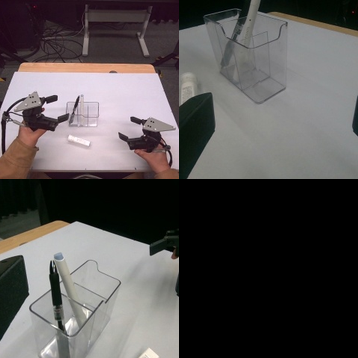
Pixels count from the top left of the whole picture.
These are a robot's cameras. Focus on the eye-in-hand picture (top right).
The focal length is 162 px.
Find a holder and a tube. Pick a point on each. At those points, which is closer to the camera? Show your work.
Holder: pixel (264, 56), depth ≈ 19.6 cm
Tube: pixel (187, 87), depth ≈ 23.6 cm
Depths: 19.6 < 23.6
Answer: holder
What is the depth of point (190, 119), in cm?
6.6
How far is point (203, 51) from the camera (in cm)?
38.3
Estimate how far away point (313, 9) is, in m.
1.57
